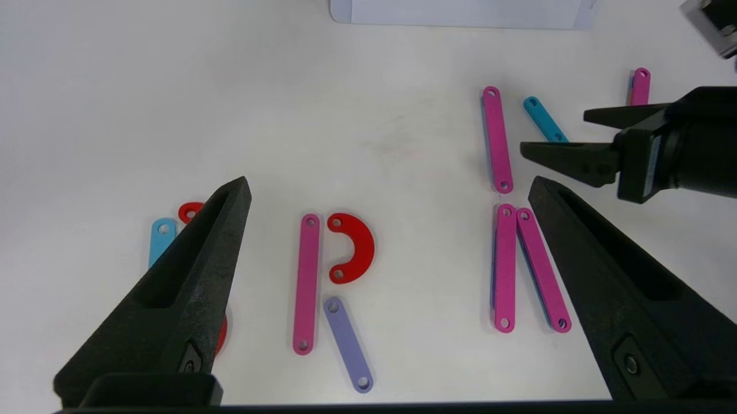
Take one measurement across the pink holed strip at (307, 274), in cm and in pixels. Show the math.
True size ≈ 12.9 cm
Edge pixels: (302, 355), (312, 214)
Apparent size = √((312 − 302)² + (355 − 214)²) = 141 px
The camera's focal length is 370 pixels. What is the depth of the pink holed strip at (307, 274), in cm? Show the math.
Distance from the camera = focal length × true size ÷ apparent size = 370 × 12.9 ÷ 141 = 33.9 cm
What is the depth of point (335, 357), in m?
0.335
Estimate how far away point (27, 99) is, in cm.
36.4
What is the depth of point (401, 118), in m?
0.420
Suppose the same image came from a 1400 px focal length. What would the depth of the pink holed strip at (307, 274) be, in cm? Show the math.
Distance from the camera = focal length × true size ÷ apparent size = 1400 × 12.9 ÷ 141 = 128.1 cm
